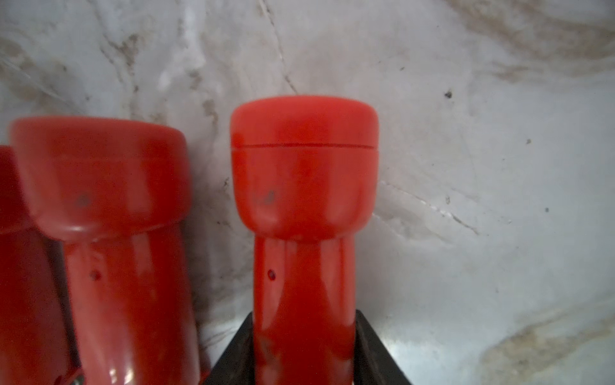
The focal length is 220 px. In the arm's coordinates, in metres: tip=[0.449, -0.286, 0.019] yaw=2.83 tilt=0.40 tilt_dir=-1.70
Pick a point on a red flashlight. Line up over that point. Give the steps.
Red flashlight: pixel (304, 346)
Going straight down, the gripper lands at: (305, 315)
Gap right in the image ≈ 0.003 m
Gap up in the image ≈ 0.014 m (measured in the arm's xy plane; from this camera angle, the point appears below the landing spot)
Image right, in the arm's axes = (cos(yaw), sin(yaw)) = (cos(2.83), sin(2.83)) = (-0.952, 0.307)
Image up, in the arm's axes = (-sin(yaw), cos(yaw)) = (-0.307, -0.952)
Move = gap right * image right + gap up * image up = 0.003 * (-0.952, 0.307) + 0.014 * (-0.307, -0.952) = (-0.007, -0.012) m
Goal = tip + move = (0.449, -0.286) + (-0.007, -0.012) = (0.442, -0.298) m
Distance to move = sqrt((-0.007)^2 + (-0.012)^2) = 0.014 m
Already lined up (within 0.02 m)? 0.014 < 0.02, so yes
